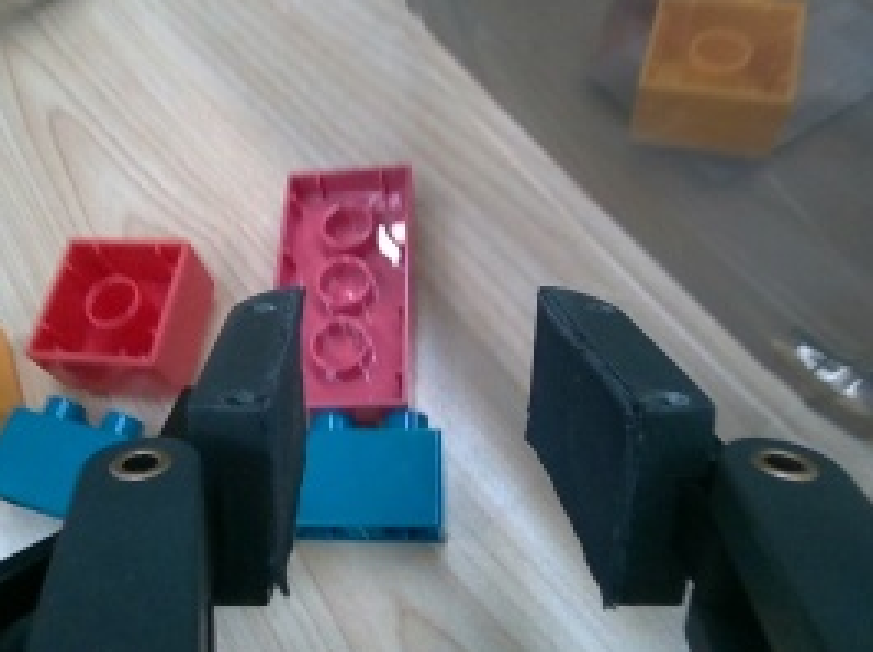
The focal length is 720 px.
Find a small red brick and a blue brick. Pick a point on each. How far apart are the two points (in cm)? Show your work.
Small red brick: at (123, 311), depth ≈ 16.9 cm
Blue brick: at (373, 479), depth ≈ 13.9 cm
Gap in the image plane ≈ 6.7 cm
Depth gap = 16.9 - 13.9 = 3.0 cm
Straight-line distance = sqrt(gap in the image plane^2 + depth gap^2) = sqrt(6.7^2 + 3.0^2) = 7.3 cm
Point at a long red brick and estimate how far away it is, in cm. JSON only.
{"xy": [350, 281], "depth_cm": 16.8}
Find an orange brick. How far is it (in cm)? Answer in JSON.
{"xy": [719, 64], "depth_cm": 16.3}
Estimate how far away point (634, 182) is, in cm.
18.0
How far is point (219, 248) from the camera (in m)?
0.19
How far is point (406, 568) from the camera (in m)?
0.14
